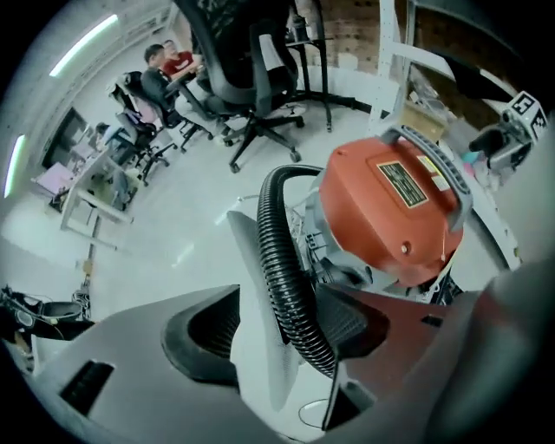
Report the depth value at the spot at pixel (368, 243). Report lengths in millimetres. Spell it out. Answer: One hundred fourteen millimetres
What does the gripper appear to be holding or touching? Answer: It appears to be holding a pale, flat piece that stands upright between its jaws, next to a black ribbed tube.
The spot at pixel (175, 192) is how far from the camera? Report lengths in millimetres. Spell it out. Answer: Nine hundred sixty-one millimetres
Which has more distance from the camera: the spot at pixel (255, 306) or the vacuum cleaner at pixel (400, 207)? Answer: The spot at pixel (255, 306)
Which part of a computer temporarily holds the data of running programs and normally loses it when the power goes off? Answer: That part is the RAM, or random-access memory.
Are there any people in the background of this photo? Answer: Yes, people are sitting in the background near the top left.
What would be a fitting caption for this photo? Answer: A fisheye view from a gripper facing a red-orange machine with a black ribbed hose in a busy office workspace.
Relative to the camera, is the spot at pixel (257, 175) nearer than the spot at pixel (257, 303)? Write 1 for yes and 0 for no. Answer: 0
